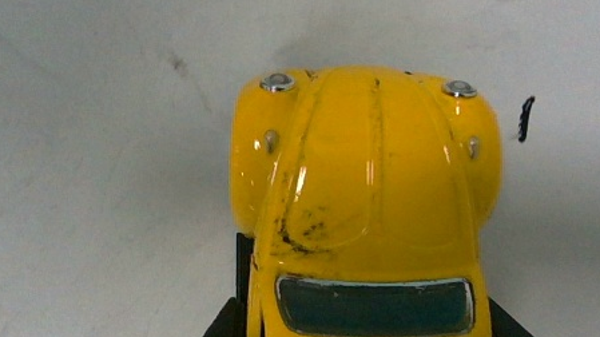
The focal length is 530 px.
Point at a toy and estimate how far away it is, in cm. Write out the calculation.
Pixel: (364, 171)
Edges: (250, 284), (484, 284)
Span in pixels = 484 - 250 = 234 px
Physical span ≈ 3.5 cm
Depth = focal length · physical span / span in pixels = 530 · 3.5 / 234 = 7.9 cm
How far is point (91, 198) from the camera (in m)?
0.11
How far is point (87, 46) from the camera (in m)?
0.10
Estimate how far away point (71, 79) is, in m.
0.10
